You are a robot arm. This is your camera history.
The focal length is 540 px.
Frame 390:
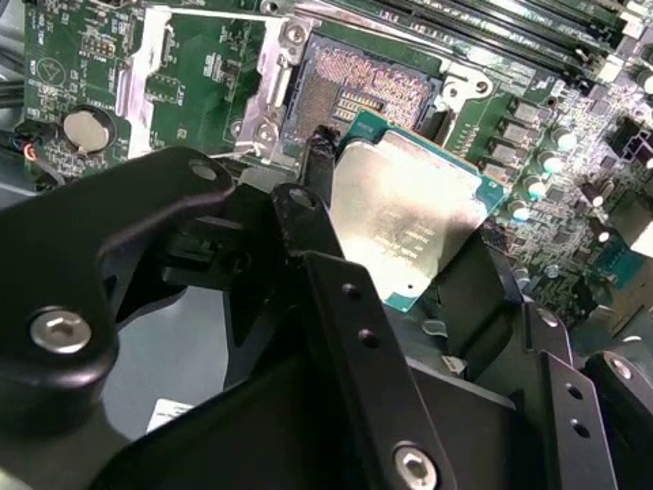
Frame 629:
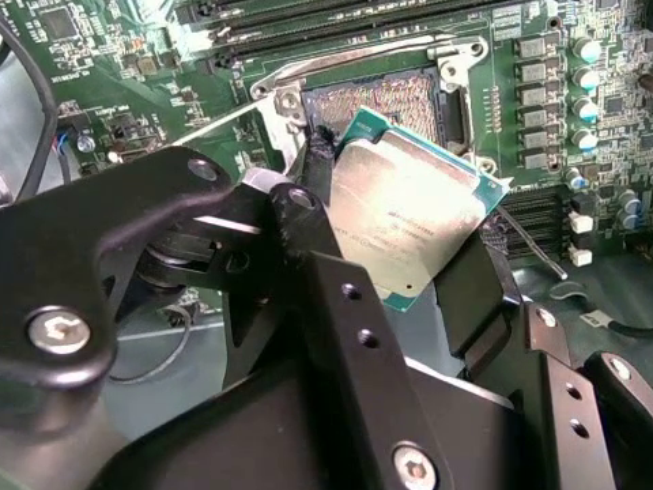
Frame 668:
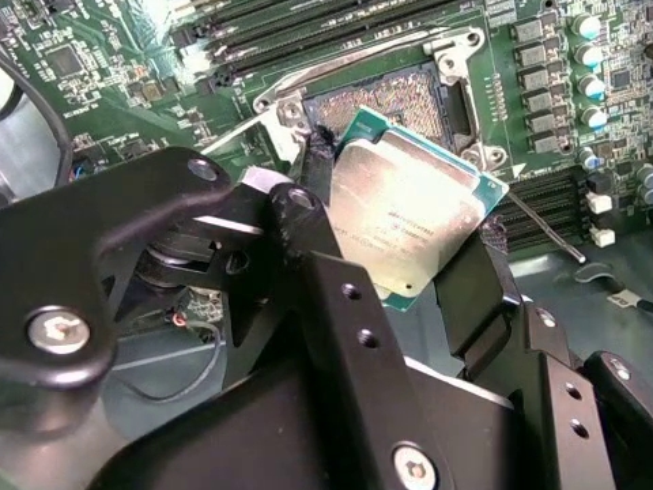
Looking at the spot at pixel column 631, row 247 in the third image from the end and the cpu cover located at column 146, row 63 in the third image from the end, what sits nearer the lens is the cpu cover located at column 146, row 63 in the third image from the end.
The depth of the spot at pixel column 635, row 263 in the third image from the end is 264 mm.
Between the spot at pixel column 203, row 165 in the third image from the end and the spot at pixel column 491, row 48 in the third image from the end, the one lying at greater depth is the spot at pixel column 491, row 48 in the third image from the end.
